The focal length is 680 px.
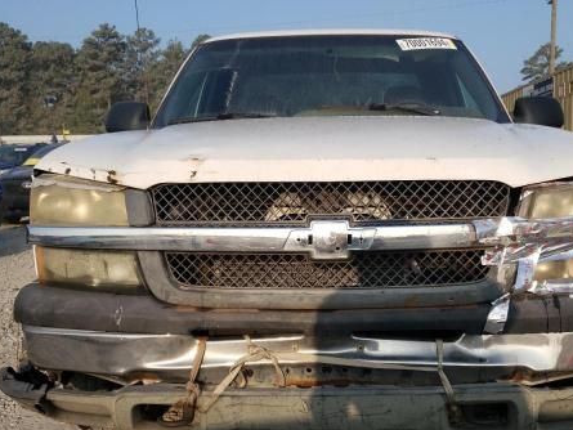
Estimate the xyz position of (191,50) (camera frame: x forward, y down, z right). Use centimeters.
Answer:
(421, -99, -57)

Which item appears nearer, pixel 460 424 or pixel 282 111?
pixel 460 424

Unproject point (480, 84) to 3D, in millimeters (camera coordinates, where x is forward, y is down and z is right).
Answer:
(3642, -697, 1038)

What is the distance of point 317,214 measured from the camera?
224 cm

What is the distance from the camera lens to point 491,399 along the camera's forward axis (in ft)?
6.87

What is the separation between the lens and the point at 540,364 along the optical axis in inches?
84.8

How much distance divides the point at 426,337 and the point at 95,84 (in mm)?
58961

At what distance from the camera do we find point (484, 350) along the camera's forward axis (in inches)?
85.0

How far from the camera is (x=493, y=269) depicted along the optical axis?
7.26 feet

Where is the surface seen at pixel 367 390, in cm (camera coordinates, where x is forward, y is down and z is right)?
(212, 55, 25)

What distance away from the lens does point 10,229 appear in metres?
12.3

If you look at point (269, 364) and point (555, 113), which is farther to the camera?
point (555, 113)

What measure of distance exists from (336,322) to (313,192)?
437 mm

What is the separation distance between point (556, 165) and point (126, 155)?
1499 millimetres

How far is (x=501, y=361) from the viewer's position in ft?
7.07

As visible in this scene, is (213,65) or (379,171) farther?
(213,65)

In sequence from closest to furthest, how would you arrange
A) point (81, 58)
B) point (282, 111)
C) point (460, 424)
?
point (460, 424) < point (282, 111) < point (81, 58)

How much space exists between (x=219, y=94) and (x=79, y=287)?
1.60m

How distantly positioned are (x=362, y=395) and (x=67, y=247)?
112 centimetres

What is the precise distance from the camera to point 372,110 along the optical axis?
134 inches

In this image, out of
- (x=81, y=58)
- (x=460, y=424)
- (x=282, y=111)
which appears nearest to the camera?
(x=460, y=424)

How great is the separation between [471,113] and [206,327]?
1866mm

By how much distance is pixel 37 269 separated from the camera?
97.4 inches
